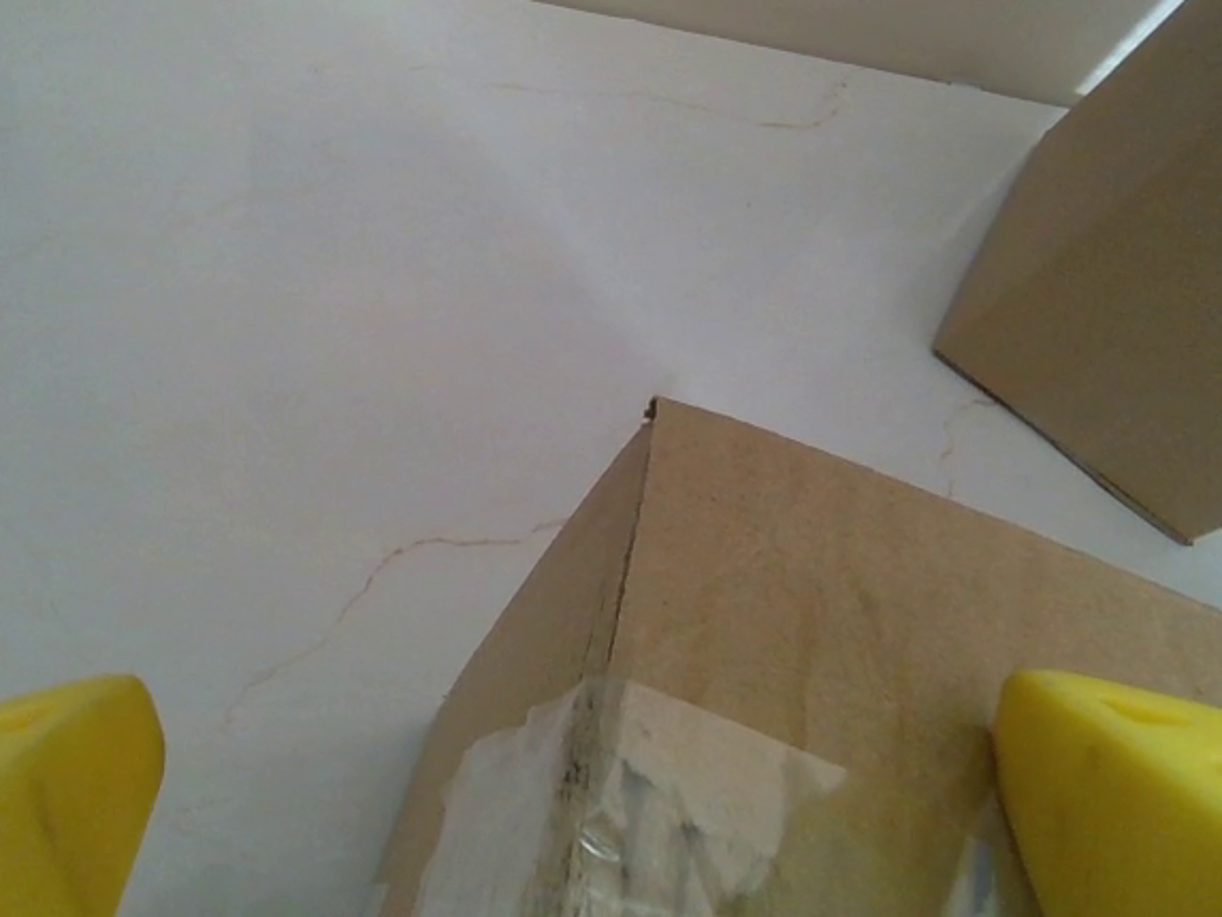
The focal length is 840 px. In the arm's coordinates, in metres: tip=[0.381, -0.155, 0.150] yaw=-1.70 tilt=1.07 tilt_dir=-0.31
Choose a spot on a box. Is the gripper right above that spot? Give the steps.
Box: at (1095, 314)
Spot straight below the gripper: (571, 716)
Error right in the image ≈ 0.233 m
Error up in the image ≈ 0.177 m
Image right, in the arm's axes = (cos(yaw), sin(yaw)) = (cos(-1.70), sin(-1.70)) = (-0.129, -0.992)
Image up, in the arm's axes = (-sin(yaw), cos(yaw)) = (0.992, -0.129)
Move = error right · image right + error up · image up = 0.233 · (-0.129, -0.992) + 0.177 · (0.992, -0.129) = (0.146, -0.254) m
New position = tip + move = (0.381, -0.155) + (0.146, -0.254) = (0.527, -0.409) m
Length of the move = √(0.146² + (-0.254)²) = 0.293 m
Lined up (within 0.02 m)? 0.293 ≥ 0.02, so no
